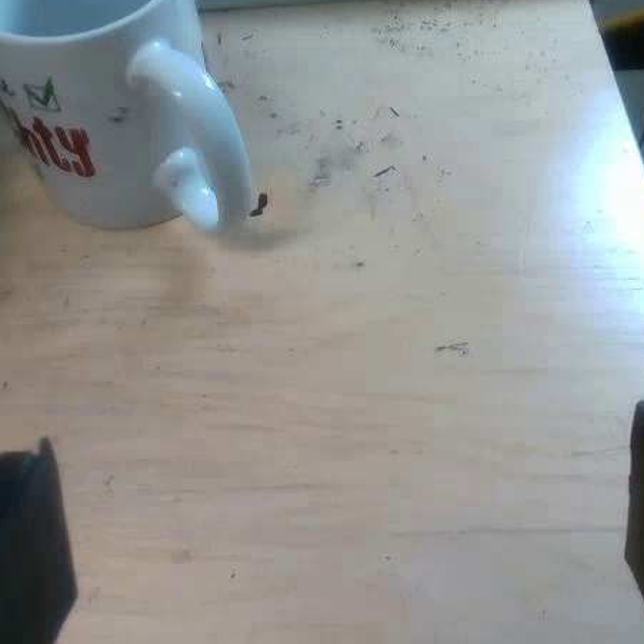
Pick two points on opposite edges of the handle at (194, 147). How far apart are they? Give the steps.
True size ≈ 7.1 cm
Opposite edges: (166, 41), (217, 232)
Apparent size = √((217 - 166)² + (232 - 41)²) = 198 px
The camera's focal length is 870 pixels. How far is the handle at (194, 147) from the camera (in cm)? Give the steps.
Distance = focal length · true size / apparent size = 870 · 7.1 / 198 = 31.2 cm
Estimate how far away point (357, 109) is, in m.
0.39
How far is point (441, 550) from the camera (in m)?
0.27
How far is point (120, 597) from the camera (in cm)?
27.1
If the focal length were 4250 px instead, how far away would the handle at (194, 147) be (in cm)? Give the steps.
Distance = focal length · true size / apparent size = 4250 · 7.1 / 198 = 152.4 cm
